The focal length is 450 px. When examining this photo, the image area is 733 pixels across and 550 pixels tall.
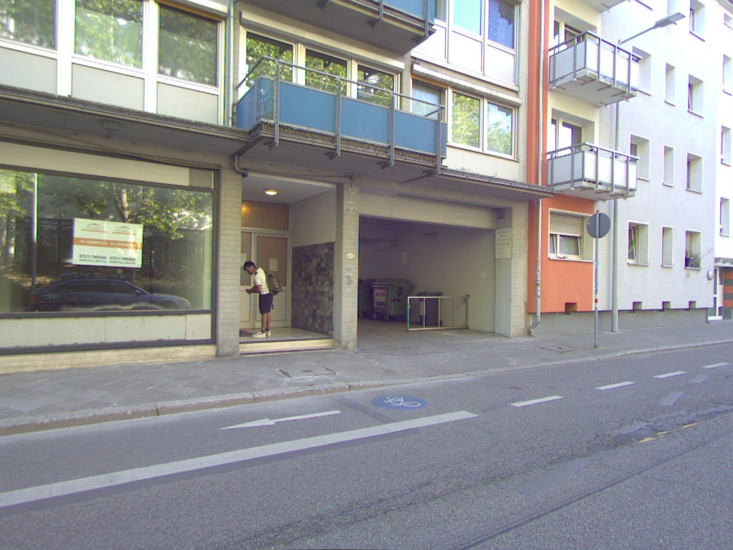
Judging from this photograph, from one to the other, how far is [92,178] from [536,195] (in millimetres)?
10480

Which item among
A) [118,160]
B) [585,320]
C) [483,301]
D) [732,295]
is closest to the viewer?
[118,160]

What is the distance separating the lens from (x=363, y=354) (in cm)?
877

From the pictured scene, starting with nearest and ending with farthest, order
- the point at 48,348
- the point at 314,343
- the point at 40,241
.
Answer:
the point at 48,348 → the point at 314,343 → the point at 40,241

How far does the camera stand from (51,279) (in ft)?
58.9

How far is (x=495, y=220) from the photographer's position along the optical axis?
1278 centimetres

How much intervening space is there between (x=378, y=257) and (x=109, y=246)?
1150 centimetres

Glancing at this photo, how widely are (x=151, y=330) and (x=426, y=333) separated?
21.7ft

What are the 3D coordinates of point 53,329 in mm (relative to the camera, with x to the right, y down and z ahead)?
(-4836, 808, 6699)

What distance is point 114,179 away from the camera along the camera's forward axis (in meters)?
7.19

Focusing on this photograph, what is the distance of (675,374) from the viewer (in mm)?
8024

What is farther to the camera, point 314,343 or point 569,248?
point 569,248

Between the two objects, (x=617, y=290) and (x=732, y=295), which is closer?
(x=617, y=290)

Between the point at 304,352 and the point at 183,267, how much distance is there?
11.6ft

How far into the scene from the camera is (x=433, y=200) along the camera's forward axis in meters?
11.5

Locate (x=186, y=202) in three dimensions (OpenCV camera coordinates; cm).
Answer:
(-387, -149, 947)

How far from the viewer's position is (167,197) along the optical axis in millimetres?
8808

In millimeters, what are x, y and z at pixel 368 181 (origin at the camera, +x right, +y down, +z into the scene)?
(32, -1939, 9814)

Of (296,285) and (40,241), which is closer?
(296,285)

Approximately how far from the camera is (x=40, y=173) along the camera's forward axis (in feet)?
22.4

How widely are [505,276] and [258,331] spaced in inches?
270

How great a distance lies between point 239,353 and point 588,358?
7.13 meters

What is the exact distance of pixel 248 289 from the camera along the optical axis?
9355mm
